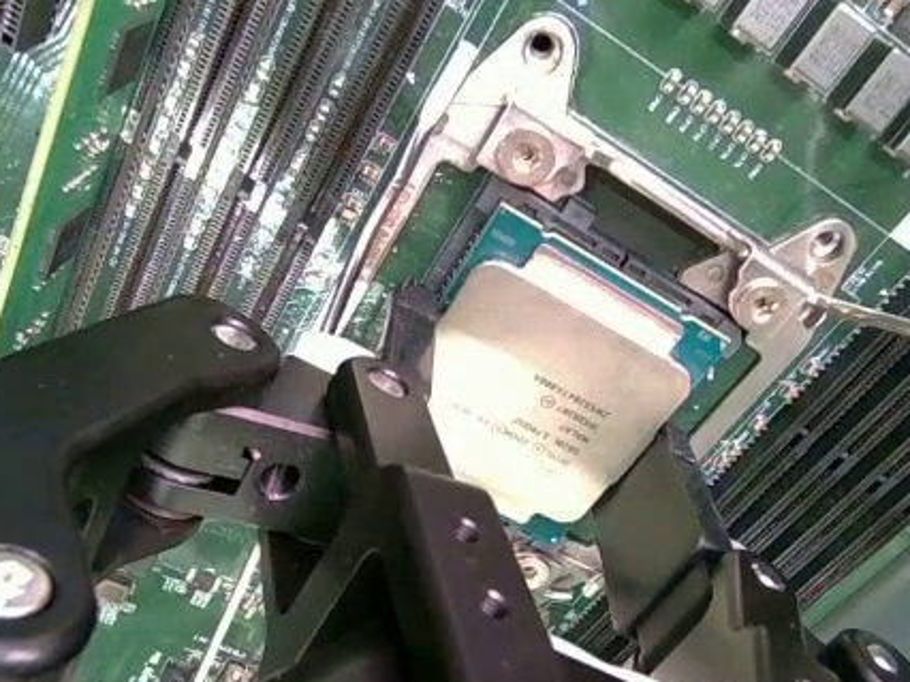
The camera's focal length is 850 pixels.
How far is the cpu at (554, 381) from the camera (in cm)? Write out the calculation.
Actual size ≈ 4.3 cm
Edge pixels: (442, 314), (651, 439)
Apparent size = sqrt((651 - 442)^2 + (439 - 314)^2) = 244 px
Depth = focal length * actual size / apparent size = 850 * 4.3 / 244 = 15.0 cm
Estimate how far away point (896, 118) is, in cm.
12.1
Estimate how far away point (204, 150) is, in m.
0.129
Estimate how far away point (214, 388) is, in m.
0.097
